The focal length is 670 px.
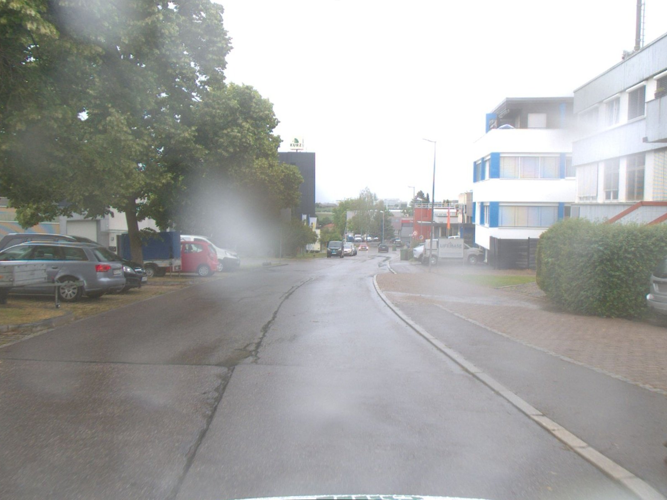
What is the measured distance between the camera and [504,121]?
50810mm

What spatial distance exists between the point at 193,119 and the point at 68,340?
1649cm

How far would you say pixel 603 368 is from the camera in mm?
8744

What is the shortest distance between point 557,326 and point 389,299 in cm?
723

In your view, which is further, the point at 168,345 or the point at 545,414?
the point at 168,345

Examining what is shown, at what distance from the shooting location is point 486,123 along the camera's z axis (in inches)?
2013

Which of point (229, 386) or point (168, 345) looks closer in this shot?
point (229, 386)

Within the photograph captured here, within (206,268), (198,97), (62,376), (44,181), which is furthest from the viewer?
(206,268)

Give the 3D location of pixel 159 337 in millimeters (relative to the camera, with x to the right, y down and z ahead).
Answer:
(-2925, 1400, 11299)

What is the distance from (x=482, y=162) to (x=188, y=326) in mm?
41669

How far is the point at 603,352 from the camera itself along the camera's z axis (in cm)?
1024

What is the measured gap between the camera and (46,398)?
22.2 feet

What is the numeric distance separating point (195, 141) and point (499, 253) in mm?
25642

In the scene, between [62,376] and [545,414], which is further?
[62,376]

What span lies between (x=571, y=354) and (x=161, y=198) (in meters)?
18.9

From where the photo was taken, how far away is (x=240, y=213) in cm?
3773

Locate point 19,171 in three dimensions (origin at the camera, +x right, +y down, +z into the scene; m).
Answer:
(-5.88, -1.40, 12.62)

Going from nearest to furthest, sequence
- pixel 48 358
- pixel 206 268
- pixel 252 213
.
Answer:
1. pixel 48 358
2. pixel 206 268
3. pixel 252 213

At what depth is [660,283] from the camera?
45.0 feet

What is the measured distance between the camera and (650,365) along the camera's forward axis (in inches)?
346

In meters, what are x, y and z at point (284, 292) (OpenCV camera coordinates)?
(-1.64, 1.36, 22.80)

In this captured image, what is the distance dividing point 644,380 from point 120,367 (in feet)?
20.7

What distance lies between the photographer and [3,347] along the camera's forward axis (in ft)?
32.7
